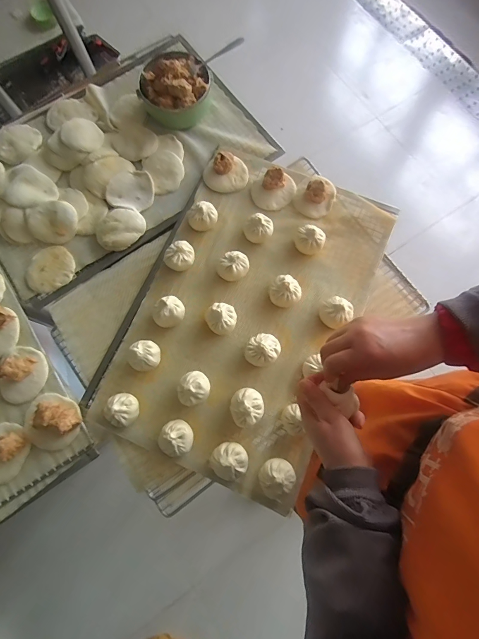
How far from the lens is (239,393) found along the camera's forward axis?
21.41 inches

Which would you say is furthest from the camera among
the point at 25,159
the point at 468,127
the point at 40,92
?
the point at 468,127

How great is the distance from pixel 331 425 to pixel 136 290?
1.430 ft

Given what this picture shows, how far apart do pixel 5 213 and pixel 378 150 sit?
1.826 meters

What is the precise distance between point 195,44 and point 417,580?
2554 millimetres

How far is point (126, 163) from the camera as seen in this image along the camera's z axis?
691 mm

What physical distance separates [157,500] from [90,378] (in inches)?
9.49

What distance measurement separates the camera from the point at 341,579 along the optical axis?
286 mm

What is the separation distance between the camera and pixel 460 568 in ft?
0.655

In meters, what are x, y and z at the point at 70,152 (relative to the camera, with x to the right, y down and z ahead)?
(-0.344, -0.340, 0.672)

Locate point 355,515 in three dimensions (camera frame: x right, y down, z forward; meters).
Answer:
(0.106, 0.179, 0.302)

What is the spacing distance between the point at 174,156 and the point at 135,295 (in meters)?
0.310

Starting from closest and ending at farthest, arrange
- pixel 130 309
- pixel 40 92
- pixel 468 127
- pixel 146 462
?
pixel 146 462
pixel 130 309
pixel 40 92
pixel 468 127

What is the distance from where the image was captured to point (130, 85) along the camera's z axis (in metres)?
0.742

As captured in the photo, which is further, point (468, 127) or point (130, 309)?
point (468, 127)

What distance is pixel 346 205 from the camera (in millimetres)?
666

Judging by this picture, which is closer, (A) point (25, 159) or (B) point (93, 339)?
(B) point (93, 339)

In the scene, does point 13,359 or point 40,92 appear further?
point 40,92

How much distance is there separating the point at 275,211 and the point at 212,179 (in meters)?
0.145

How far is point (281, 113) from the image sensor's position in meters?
1.954

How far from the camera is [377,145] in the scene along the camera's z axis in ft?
5.857

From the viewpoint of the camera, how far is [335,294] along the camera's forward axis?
1.992 feet

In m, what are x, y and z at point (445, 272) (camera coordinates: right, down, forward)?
(0.896, -0.202, 1.438)
